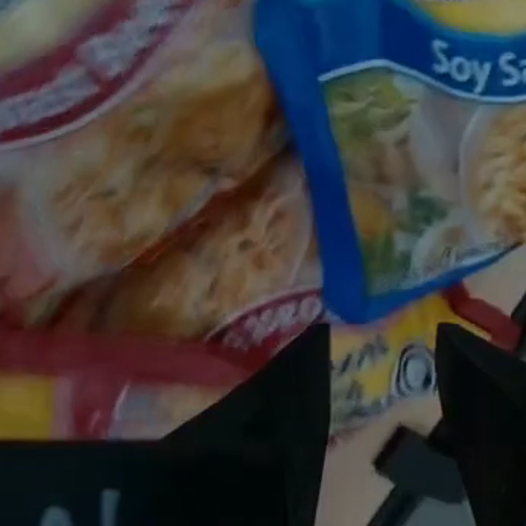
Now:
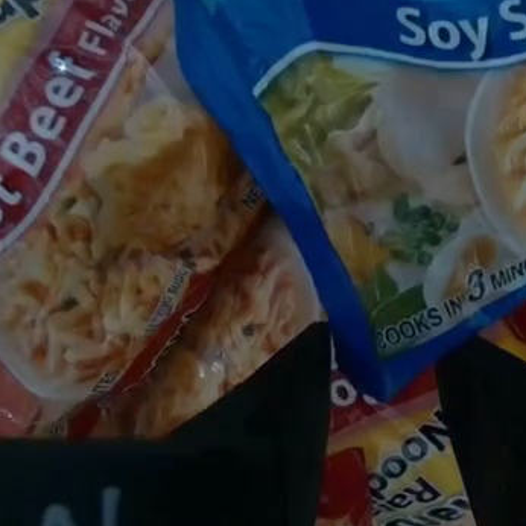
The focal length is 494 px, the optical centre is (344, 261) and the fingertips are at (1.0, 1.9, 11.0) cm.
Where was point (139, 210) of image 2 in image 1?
[189, 128]
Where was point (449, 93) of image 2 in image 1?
[455, 115]
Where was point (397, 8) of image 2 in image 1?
[434, 40]
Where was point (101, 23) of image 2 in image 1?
out of view
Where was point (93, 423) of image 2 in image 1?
[80, 296]
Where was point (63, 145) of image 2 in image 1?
[137, 56]
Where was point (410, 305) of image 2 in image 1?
[400, 263]
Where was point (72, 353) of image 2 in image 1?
[97, 235]
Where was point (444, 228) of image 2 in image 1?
[436, 215]
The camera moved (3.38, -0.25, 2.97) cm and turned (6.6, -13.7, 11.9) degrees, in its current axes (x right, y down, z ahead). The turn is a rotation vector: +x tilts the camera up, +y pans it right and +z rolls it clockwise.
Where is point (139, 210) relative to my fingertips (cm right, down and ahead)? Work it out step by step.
In image 1: (189, 128)
Lens distortion: small
Corrected for the turn = (189, 128) rotated by (-6.6, 13.7, -11.9) degrees = (297, 213)
Parallax in x = 297 - 139 = 158 px
Pixels from centre = 297 - 344 = -47 px
Depth = (focal length * move right - pixels from centre * move ahead) / parallax = (494 * 3.38 - (-47) * 2.97) / 158 = (1669.72 - (-139.59)) / 158 = 1809.31 / 158 = 11.5 cm
Right of the camera = (x - centre x) * depth / focal length = (139 - 344) * 11.5 / 494 = -4.8 cm
Down from the camera = (y - centre y) * depth / focal length = (210 - 261) * 11.5 / 494 = -1.2 cm
Offset = (right, down, depth) - fingertips = (-4.8, -1.2, 11.5) - (1.0, 1.9, 11.0) = (-5.8, -3.1, 0.5) cm
Is that point where the fingertips would close? no
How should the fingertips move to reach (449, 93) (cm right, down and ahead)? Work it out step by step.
In image 1: (455, 115)
Lens distortion: small
Corrected for the turn = (455, 115) rotated by (-6.6, 13.7, -11.9) degrees = (553, 133)
Parallax in x = 553 - 449 = 104 px
Pixels from centre = 553 - 344 = 209 px
Depth = (focal length * move right - pixels from centre * move ahead) / parallax = (494 * 3.38 - 209 * 2.97) / 104 = (1669.72 - 620.73) / 104 = 1048.99 / 104 = 10.1 cm
Right of the camera = (x - centre x) * depth / focal length = (449 - 344) * 10.1 / 494 = 2.1 cm
Down from the camera = (y - centre y) * depth / focal length = (93 - 261) * 10.1 / 494 = -3.4 cm
Offset = (right, down, depth) - fingertips = (2.1, -3.4, 10.1) - (1.0, 1.9, 11.0) = (1.1, -5.3, -0.9) cm
Is that point where the fingertips would close? no
